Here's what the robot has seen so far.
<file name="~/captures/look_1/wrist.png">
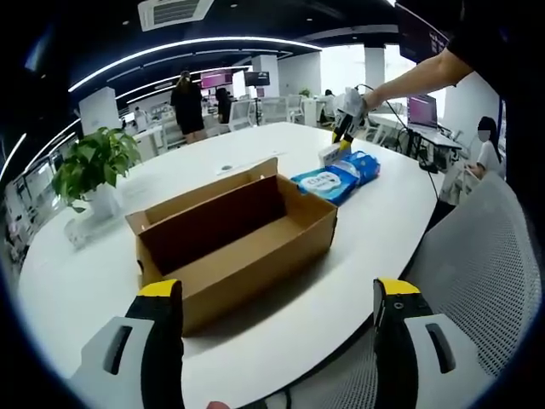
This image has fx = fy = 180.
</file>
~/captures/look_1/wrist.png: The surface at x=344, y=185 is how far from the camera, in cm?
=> Roughly 43 cm
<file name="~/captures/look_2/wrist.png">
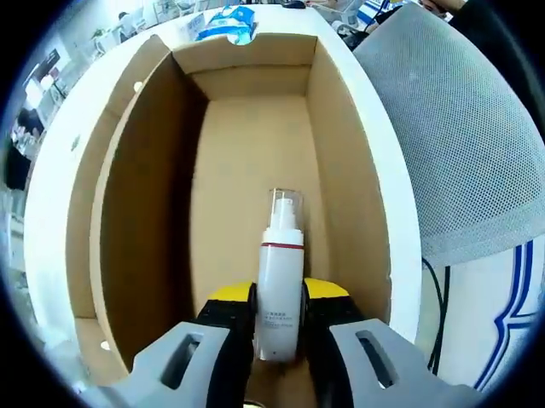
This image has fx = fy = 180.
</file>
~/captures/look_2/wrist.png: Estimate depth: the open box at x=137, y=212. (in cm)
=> Roughly 10 cm
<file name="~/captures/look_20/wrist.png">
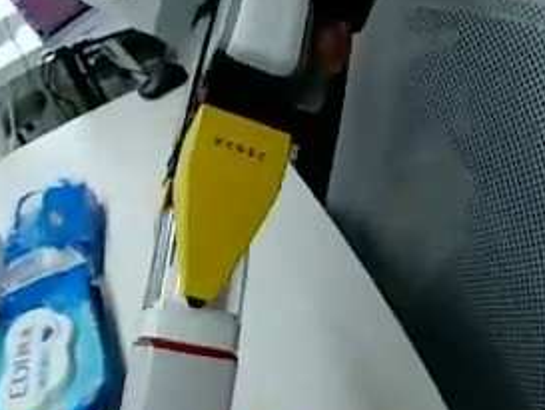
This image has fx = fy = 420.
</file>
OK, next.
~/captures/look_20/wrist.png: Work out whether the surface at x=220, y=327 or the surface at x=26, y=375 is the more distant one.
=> The surface at x=26, y=375
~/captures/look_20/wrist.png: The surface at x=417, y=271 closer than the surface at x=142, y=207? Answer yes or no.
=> Yes
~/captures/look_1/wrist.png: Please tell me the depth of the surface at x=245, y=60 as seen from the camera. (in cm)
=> Roughly 524 cm
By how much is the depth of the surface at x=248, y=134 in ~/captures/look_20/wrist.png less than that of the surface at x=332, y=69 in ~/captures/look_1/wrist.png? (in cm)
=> 421 cm
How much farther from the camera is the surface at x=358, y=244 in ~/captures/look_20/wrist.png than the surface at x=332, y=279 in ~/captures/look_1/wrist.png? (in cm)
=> 11 cm
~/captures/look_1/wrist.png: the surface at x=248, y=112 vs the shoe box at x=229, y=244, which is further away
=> The surface at x=248, y=112
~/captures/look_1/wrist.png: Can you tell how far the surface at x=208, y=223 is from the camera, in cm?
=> Roughly 30 cm
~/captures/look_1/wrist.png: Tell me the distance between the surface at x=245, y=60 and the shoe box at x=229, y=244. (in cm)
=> Roughly 748 cm
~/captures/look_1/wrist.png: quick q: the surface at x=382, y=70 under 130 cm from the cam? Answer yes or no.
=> No
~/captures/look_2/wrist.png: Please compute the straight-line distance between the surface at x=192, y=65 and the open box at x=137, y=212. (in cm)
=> Roughly 15 cm
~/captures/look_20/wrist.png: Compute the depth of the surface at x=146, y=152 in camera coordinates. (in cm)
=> Roughly 55 cm
